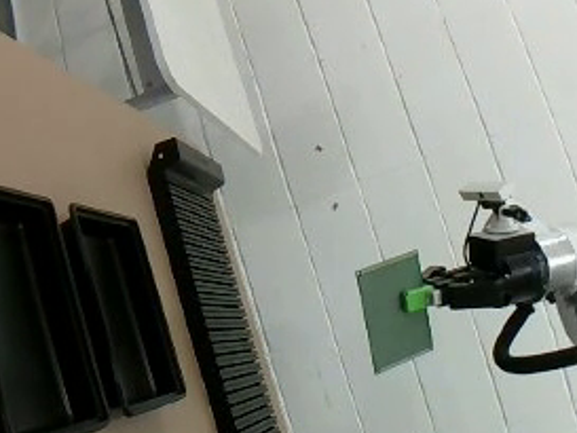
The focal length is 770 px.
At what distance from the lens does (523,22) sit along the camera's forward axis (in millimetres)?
2108

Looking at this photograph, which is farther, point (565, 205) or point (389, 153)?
point (389, 153)

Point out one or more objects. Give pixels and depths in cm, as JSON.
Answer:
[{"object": "white wall", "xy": [533, 17], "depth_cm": 210.2}]

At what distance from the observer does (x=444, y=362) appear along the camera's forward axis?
199.6 cm

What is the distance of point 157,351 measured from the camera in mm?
737

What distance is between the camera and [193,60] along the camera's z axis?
1.401 meters

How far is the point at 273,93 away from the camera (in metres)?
2.285

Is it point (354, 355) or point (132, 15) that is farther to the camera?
point (354, 355)

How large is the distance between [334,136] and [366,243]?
1.085ft

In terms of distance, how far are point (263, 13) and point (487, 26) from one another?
2.233ft

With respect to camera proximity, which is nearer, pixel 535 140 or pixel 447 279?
pixel 447 279

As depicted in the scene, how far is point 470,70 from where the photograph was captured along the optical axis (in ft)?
7.001

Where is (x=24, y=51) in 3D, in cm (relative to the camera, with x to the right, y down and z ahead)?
(-25.5, -16.5, 70.6)

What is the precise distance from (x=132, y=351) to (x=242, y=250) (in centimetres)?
149.8

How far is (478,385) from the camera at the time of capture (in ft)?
6.427

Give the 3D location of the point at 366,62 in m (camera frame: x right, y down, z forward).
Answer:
(0.226, -0.458, 2.224)

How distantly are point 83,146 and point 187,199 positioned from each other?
0.231 metres

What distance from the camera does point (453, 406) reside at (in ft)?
6.452
